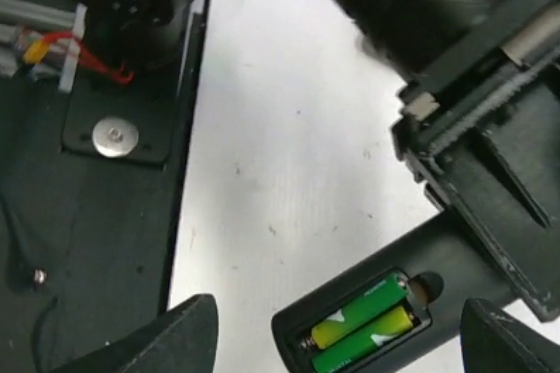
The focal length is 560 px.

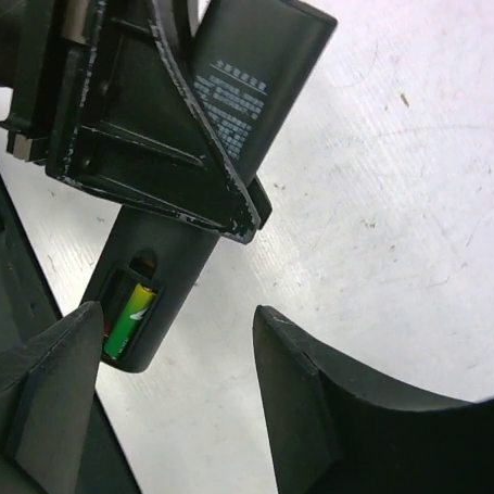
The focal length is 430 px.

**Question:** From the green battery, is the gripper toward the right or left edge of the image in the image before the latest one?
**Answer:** Left.

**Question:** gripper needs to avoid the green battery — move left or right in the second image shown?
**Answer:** Right.

